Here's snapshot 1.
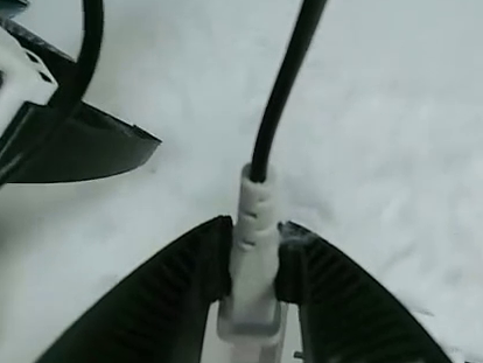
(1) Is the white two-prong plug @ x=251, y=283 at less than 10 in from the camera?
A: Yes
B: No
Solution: A: Yes
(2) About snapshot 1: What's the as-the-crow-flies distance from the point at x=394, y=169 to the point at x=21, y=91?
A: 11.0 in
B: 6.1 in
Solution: B: 6.1 in
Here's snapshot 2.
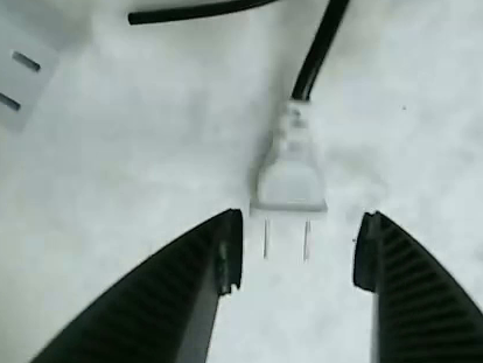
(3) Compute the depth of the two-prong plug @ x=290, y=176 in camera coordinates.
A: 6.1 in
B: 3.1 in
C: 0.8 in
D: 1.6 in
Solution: A: 6.1 in
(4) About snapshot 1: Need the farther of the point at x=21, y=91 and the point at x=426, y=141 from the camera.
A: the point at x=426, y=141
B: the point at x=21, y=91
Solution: A: the point at x=426, y=141
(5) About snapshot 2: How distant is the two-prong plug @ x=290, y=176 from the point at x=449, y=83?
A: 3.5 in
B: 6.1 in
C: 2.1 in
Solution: C: 2.1 in
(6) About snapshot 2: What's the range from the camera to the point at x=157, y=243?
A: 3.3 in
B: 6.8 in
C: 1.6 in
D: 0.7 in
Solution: B: 6.8 in
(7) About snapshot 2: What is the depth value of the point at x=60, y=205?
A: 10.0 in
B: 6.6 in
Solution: B: 6.6 in
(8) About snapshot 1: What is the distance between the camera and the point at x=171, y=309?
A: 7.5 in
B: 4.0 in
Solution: B: 4.0 in
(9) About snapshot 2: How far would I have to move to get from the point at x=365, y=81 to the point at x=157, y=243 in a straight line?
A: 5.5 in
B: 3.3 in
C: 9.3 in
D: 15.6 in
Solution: B: 3.3 in
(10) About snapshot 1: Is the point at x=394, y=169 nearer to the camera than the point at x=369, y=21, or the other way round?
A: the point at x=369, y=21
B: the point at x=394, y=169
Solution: B: the point at x=394, y=169
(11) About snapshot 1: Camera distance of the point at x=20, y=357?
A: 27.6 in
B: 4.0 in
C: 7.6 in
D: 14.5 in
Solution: C: 7.6 in
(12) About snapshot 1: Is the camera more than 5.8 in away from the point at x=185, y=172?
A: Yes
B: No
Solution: A: Yes
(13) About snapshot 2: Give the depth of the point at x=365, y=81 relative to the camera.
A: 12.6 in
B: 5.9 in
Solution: B: 5.9 in
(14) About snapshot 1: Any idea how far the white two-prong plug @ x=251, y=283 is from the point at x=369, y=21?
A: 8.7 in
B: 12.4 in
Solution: A: 8.7 in
